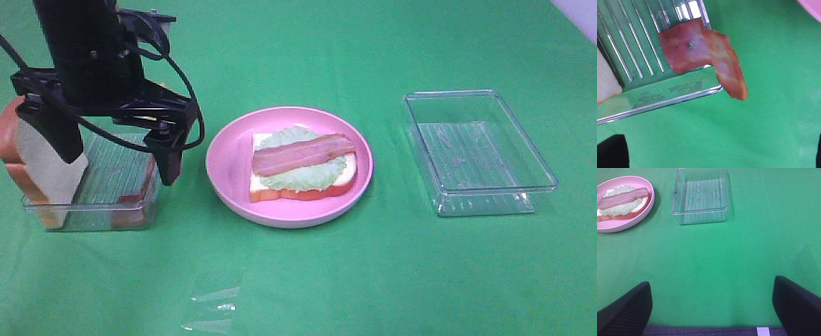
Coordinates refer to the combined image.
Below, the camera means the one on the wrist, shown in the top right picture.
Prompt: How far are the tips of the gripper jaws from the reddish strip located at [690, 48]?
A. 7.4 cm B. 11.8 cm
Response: B.

